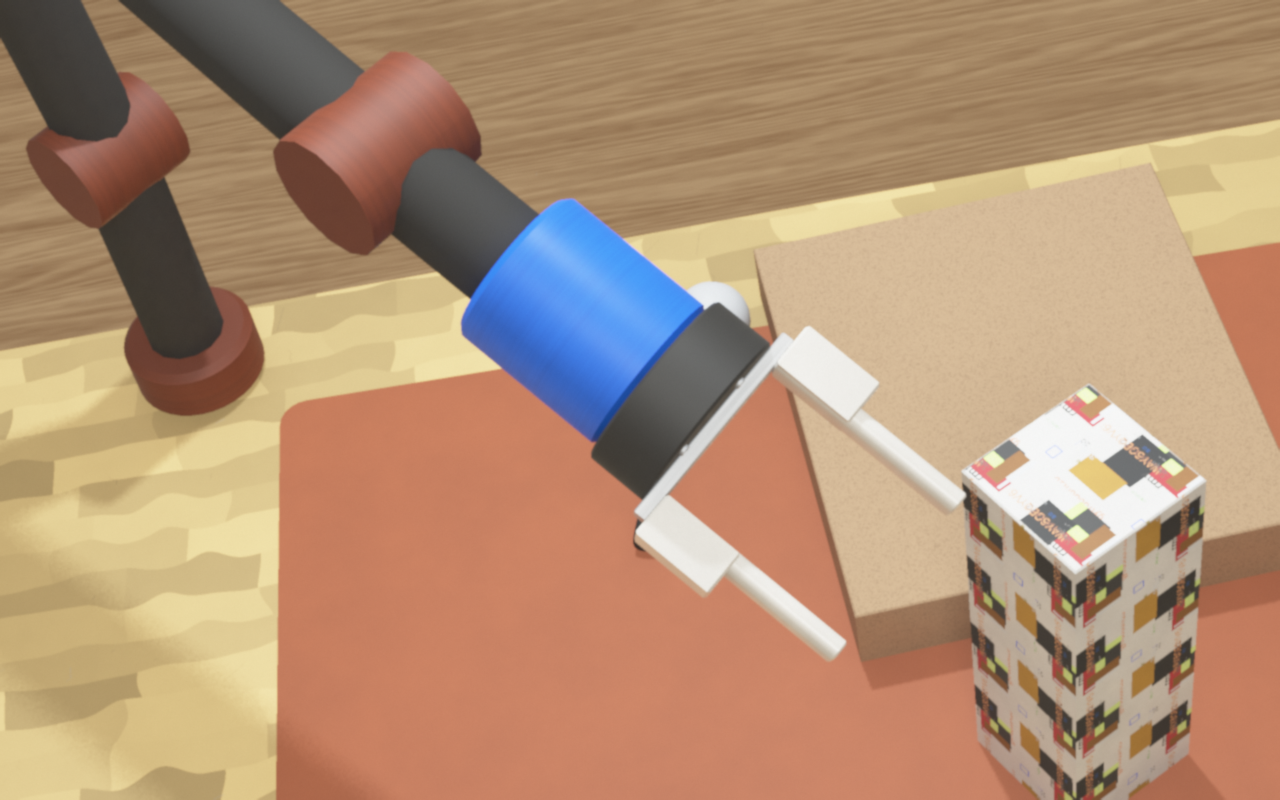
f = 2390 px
Operator: What's the camera's distance to the box at pixel (1083,601)?
Robot: 37.7 inches or so.
Operator: I want to know how far pixel (833,604) is from the camera.
Robot: It's about 47.3 inches away.
Operator: Could you estimate how far pixel (1232,793) is from the camera?
Robot: About 43.4 inches.
Operator: Does pixel (1088,707) appear deeper in the image than pixel (151,724)?
Robot: No.
Operator: How much distance lies between pixel (1088,707) and the box at pixel (1083,601), point to point?
Robot: Approximately 3.2 inches.
